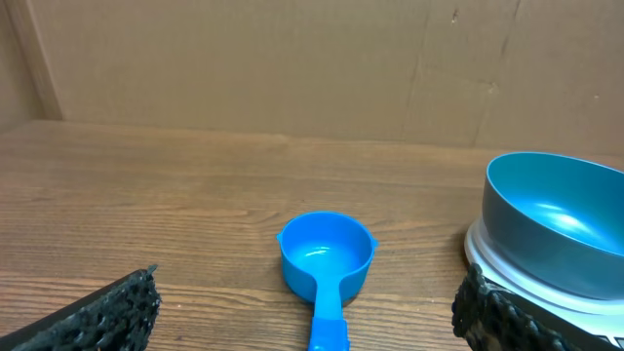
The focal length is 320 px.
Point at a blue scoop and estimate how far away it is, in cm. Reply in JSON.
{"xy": [328, 244], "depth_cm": 33.4}
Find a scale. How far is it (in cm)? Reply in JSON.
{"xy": [597, 315], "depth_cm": 25.8}
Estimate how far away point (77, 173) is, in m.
0.452
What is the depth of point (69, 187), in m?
0.419
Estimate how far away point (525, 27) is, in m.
0.516
